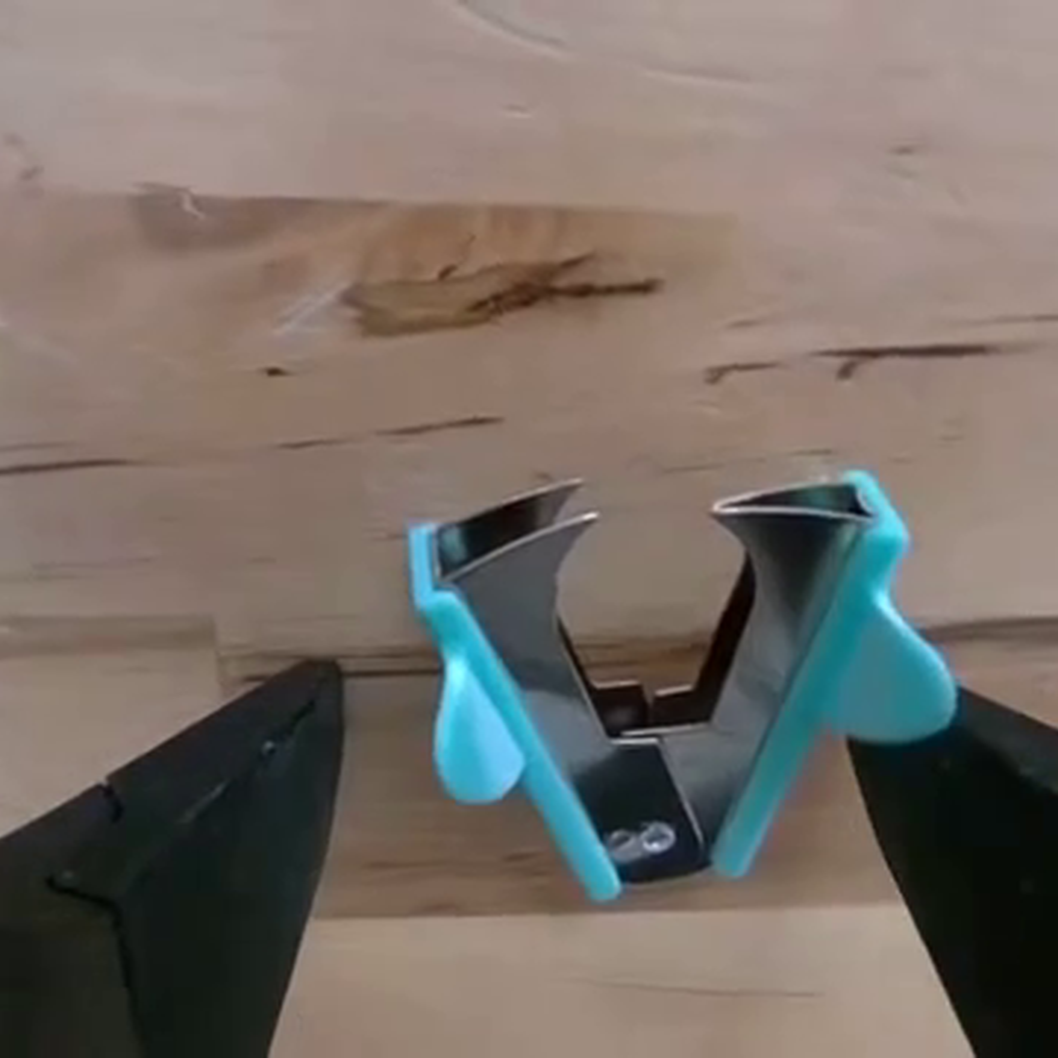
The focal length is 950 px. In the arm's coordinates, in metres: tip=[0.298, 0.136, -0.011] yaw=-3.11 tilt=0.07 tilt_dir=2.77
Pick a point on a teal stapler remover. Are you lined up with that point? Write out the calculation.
Teal stapler remover: at (665, 706)
Spot straight below the gripper: (609, 689)
Offset right in the image ≈ 0.007 m
Offset up in the image ≈ -0.003 m
Image right, in the arm's axes = (cos(yaw), sin(yaw)) = (cos(-3.11), sin(-3.11)) = (-1.000, -0.032)
Image up, in the arm's axes = (-sin(yaw), cos(yaw)) = (0.032, -1.000)
Move = offset right × image right + offset up × image up = 0.007 × (-1.000, -0.032) + (-0.003) × (0.032, -1.000) = (-0.007, 0.003) m
New position = tip + move = (0.298, 0.136) + (-0.007, 0.003) = (0.291, 0.139) m
Distance to move = √((-0.007)² + 0.003²) = 0.008 m
Lined up (within 0.02 m)? 0.008 < 0.02, so yes
